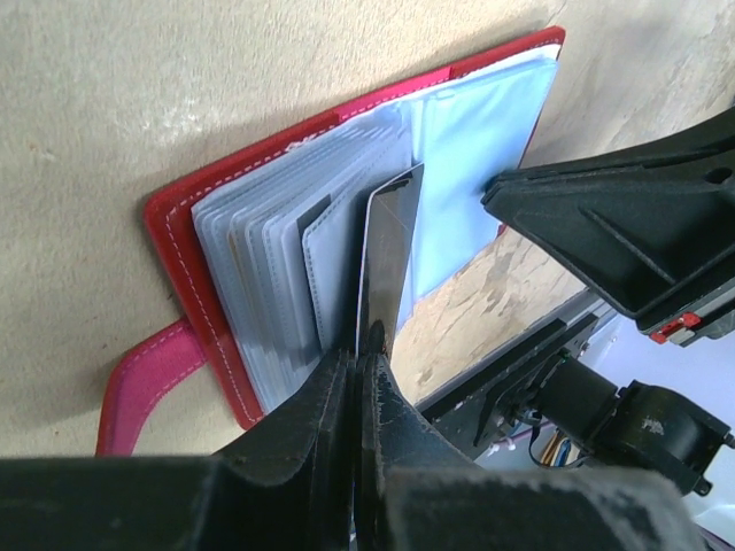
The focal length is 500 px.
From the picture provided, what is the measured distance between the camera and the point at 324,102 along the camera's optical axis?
0.136m

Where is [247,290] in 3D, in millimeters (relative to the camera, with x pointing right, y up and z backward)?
(-30, -4, -127)

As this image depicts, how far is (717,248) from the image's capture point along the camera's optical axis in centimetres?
18.2

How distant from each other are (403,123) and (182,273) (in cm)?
7.8

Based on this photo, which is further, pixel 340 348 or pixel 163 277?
pixel 340 348

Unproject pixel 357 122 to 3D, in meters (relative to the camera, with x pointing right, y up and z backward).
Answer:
(-0.003, 0.044, -0.143)

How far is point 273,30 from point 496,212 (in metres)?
0.124

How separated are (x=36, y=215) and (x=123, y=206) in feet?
0.055

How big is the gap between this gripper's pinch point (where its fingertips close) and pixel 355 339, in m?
0.009

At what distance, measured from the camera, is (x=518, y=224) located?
209 mm

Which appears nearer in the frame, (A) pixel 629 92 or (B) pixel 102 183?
(B) pixel 102 183

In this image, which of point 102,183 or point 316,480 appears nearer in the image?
point 316,480

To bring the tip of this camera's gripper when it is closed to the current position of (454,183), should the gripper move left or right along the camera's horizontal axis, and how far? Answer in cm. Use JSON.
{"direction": "right", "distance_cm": 3.6}

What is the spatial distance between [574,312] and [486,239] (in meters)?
0.272

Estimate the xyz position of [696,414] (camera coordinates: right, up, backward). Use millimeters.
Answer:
(265, -112, -387)

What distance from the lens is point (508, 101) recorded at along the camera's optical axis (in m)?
0.177

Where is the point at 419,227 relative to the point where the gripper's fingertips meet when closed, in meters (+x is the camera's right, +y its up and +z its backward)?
(0.022, 0.043, -0.038)

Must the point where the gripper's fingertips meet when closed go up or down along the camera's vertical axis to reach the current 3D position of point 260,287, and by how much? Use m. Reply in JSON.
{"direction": "up", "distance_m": 0.022}

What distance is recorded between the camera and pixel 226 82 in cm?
11.4

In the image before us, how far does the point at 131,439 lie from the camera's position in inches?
5.38

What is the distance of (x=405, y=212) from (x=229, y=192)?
6.1cm

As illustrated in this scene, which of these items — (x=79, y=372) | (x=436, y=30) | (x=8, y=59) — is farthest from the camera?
(x=436, y=30)

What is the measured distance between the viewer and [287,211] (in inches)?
4.56

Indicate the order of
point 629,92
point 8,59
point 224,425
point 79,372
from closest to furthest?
point 8,59
point 79,372
point 224,425
point 629,92

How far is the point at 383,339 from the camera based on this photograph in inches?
6.37

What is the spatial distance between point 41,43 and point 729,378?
29.81 inches

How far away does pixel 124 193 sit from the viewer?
4.36 inches
